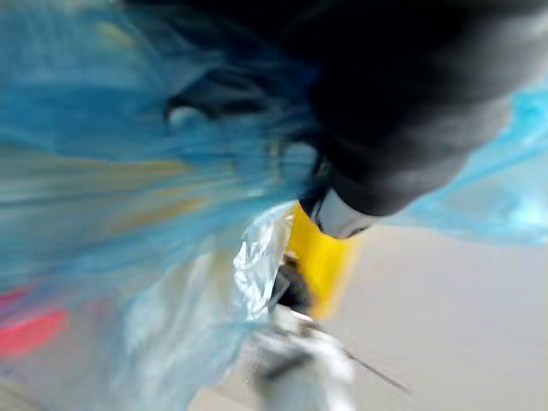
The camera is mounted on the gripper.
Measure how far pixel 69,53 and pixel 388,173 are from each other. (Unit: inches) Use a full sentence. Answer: In the real scene, pixel 69,53 and pixel 388,173 are separated by 4.4 inches, point to point.
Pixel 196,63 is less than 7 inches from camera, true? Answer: Yes
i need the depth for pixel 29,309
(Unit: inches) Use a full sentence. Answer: The depth of pixel 29,309 is 5.5 inches.
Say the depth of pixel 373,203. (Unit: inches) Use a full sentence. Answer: Pixel 373,203 has a depth from the camera of 2.9 inches.
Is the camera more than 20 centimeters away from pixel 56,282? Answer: No
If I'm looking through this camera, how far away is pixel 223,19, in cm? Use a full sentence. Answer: Pixel 223,19 is at a depth of 6.5 centimeters.
